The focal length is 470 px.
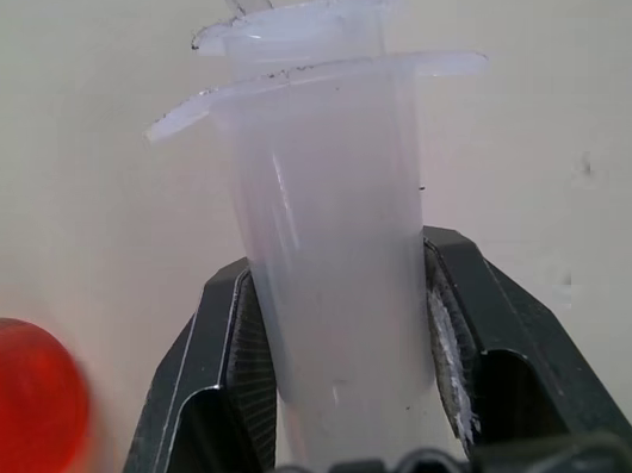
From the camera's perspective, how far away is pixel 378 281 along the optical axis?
0.077 meters

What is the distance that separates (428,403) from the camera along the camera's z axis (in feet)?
0.279

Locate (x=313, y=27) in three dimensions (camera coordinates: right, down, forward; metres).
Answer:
(-0.001, -0.032, 0.073)

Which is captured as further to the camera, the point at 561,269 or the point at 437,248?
the point at 561,269

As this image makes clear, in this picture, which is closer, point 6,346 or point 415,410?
point 415,410

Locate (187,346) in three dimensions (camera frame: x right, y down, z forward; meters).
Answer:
(-0.018, 0.016, 0.067)

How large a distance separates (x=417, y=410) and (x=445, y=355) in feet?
0.052

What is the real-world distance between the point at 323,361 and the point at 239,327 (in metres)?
0.018

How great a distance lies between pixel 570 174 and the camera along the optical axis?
0.444 ft

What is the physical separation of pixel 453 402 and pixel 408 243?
0.082ft

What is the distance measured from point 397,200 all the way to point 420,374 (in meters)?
0.031

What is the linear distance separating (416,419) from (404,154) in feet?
0.153

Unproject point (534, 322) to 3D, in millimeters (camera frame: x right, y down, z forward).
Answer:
(29, 12, 65)

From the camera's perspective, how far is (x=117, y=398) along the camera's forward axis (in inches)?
6.28

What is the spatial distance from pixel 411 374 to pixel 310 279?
2.5 centimetres

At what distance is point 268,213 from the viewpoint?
0.076m

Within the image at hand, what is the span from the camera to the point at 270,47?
7.3 cm

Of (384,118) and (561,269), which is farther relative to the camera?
(561,269)

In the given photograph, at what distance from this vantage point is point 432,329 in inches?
3.18

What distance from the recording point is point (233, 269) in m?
0.083

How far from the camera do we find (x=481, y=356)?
6.2 centimetres
